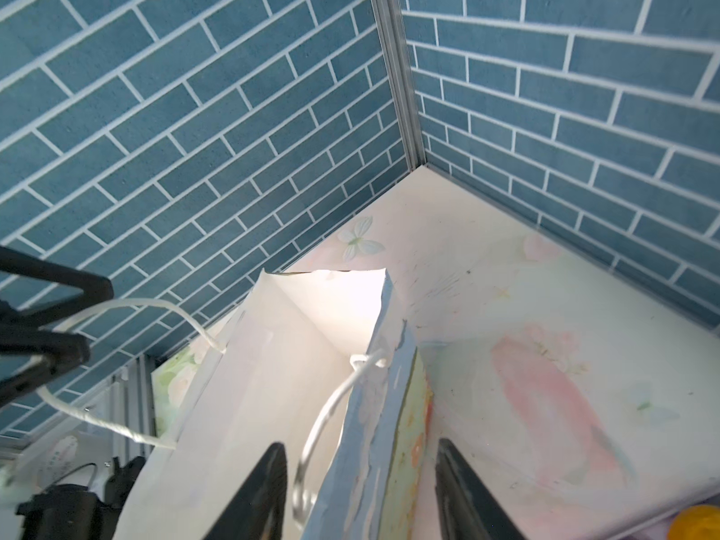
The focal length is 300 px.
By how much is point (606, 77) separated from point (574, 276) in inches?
9.36

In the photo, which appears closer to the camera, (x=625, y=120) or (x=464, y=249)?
(x=625, y=120)

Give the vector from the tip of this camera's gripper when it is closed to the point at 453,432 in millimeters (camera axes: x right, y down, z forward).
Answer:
(121, 139, 289)

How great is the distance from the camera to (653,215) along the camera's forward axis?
35.6cm

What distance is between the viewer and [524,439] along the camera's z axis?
0.358 metres

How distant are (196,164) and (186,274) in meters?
0.211

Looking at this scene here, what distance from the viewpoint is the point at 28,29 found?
357 mm

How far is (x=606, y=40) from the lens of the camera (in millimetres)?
310

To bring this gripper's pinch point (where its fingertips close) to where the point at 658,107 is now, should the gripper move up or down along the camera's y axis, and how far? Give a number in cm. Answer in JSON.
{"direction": "up", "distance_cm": 20.0}

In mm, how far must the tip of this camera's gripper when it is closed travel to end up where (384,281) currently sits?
137

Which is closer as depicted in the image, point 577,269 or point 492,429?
point 492,429

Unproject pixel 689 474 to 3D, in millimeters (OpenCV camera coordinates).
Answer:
(329, 191, 298)

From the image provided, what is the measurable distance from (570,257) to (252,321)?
0.466 m

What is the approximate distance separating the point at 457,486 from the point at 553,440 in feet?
1.210

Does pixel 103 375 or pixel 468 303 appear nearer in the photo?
pixel 468 303

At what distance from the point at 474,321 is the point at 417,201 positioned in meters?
0.275

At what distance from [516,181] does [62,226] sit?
0.724 m

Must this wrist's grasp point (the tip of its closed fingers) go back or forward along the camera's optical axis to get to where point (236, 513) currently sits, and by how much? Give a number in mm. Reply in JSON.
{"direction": "back", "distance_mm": 28}

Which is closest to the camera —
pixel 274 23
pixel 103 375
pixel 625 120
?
pixel 625 120

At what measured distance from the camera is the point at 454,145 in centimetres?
60.6

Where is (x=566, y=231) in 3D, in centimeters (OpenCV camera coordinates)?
(31.7, -5.4, 47.6)

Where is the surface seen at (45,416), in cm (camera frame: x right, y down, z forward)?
(-64.6, 28.0, 60.1)

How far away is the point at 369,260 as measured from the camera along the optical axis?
595 millimetres

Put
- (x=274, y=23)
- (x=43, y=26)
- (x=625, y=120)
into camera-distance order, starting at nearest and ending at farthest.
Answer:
(x=625, y=120) < (x=43, y=26) < (x=274, y=23)

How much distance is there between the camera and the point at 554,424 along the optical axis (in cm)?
35.8

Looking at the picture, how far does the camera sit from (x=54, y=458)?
529 millimetres

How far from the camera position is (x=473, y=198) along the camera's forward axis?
590 millimetres
